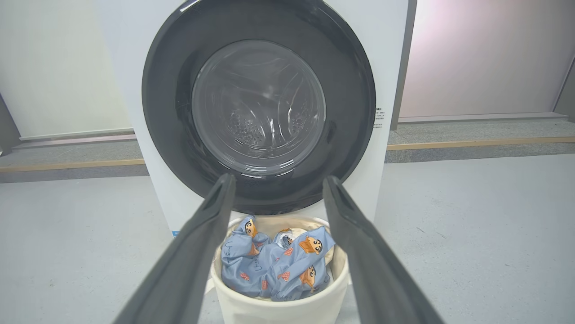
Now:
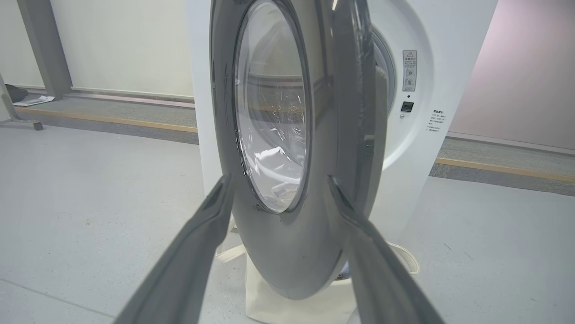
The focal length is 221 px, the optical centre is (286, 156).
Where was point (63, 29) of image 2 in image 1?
[0, 80]
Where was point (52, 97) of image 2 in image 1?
[1, 152]
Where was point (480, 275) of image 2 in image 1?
[454, 251]
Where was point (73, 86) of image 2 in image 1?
[22, 137]
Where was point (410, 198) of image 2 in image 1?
[371, 193]
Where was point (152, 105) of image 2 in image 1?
[109, 142]
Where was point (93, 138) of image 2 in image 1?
[49, 189]
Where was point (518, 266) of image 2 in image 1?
[487, 235]
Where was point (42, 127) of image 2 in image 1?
out of view
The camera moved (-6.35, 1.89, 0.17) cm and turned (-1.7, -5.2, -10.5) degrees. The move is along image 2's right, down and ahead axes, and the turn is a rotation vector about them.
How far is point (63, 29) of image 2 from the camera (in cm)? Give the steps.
Match in image 1: (0, 80)
Lens distortion: too large to triangulate
Estimated depth ≈ 137.4 cm
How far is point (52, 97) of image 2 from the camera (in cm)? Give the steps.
Match in image 1: (1, 152)
Lens distortion: too large to triangulate
Estimated depth ≈ 145.4 cm
